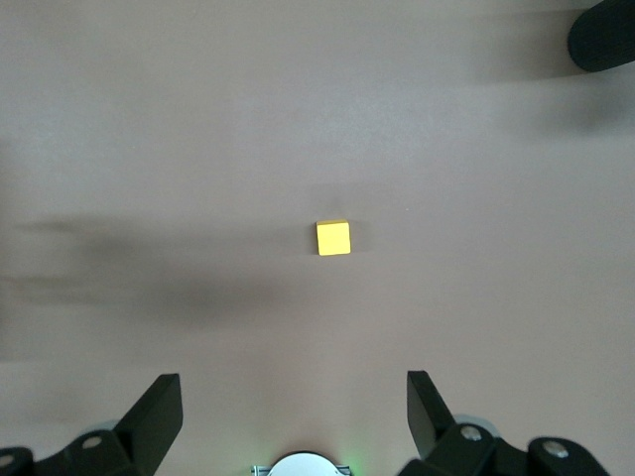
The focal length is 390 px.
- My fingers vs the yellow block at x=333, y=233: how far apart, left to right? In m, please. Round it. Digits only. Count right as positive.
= 0.04
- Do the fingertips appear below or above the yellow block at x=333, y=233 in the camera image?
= below
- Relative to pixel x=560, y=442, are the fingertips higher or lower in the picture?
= higher
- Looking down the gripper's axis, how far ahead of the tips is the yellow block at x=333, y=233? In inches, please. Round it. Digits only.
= 17
